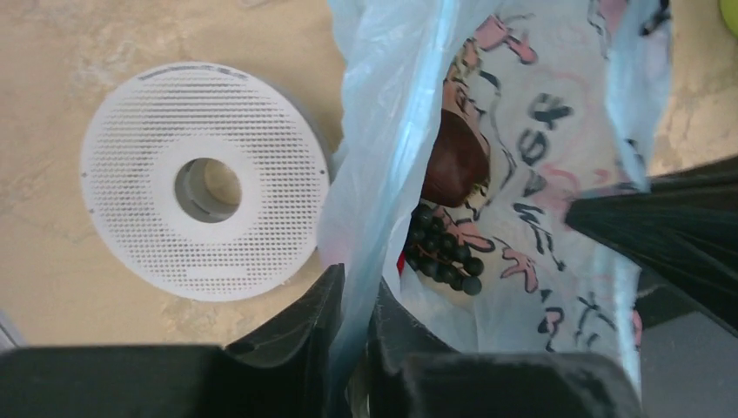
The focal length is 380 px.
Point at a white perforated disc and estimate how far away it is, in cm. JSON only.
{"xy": [196, 111], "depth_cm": 28.7}
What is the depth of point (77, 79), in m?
0.336
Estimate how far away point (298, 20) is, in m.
0.333
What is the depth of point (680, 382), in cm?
45.3
